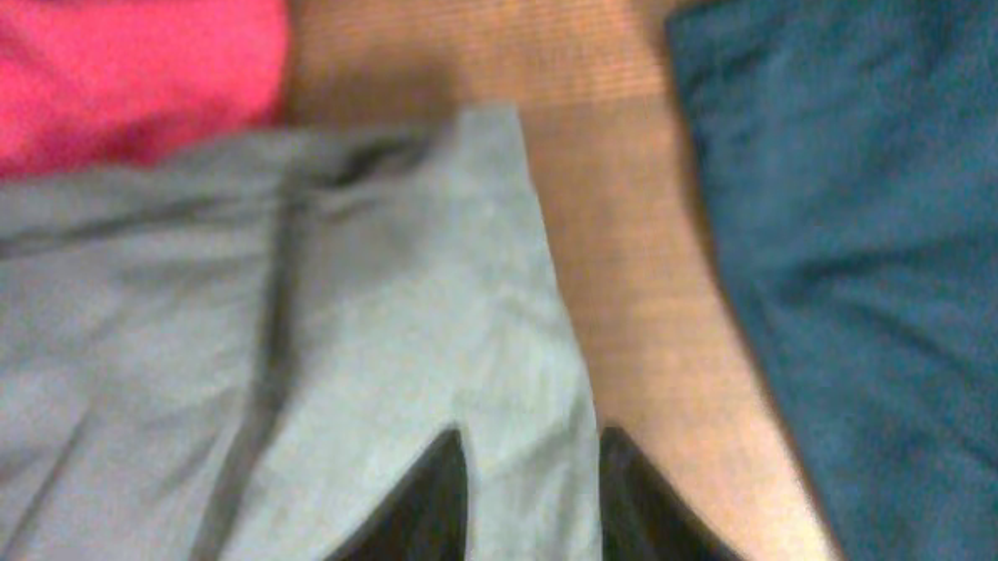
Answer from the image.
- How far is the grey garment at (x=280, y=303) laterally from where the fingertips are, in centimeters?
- Approximately 7.9 centimeters to the left.
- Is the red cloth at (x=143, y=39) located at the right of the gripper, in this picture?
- no
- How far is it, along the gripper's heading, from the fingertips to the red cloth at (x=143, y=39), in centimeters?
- 11.0 centimeters or so.
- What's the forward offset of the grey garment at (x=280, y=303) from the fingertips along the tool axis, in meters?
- 0.075 meters ahead.
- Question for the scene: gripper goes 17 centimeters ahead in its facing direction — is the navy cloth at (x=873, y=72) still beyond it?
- no
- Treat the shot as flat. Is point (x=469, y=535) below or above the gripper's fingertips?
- Point (x=469, y=535) appears below the gripper's fingertips in the shot.
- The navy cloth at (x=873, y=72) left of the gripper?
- no
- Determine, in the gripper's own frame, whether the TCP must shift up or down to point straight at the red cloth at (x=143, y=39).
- In the end effector's frame, pointing straight at the red cloth at (x=143, y=39) requires the gripper to move up.
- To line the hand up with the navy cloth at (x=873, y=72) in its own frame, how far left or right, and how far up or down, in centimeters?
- Shift 10.7 centimeters to the right and 5.1 centimeters up.
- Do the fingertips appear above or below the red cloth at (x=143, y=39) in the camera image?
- In the camera image, the fingertips are below the red cloth at (x=143, y=39).
